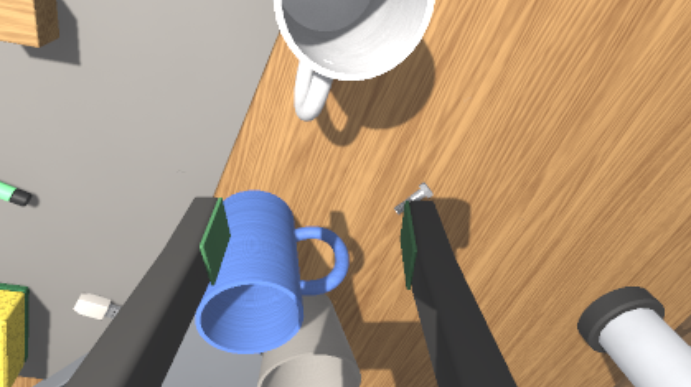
[request] Figure out the depth difference between the cup at 310,374 and the closer block at 15,12
In millimetres, please.
[reply] 179
[request] Figure out the depth difference between the spot at pixel 611,162 and the closer spot at pixel 132,198
In millimetres, please.
[reply] 63
[request] Figure out the depth difference between the spot at pixel 383,285 and the closer plug at 96,307
In millimetres, please.
[reply] 62
[request] Figure out the depth difference between the spot at pixel 296,379 and the closer spot at pixel 76,18
In millimetres, please.
[reply] 144
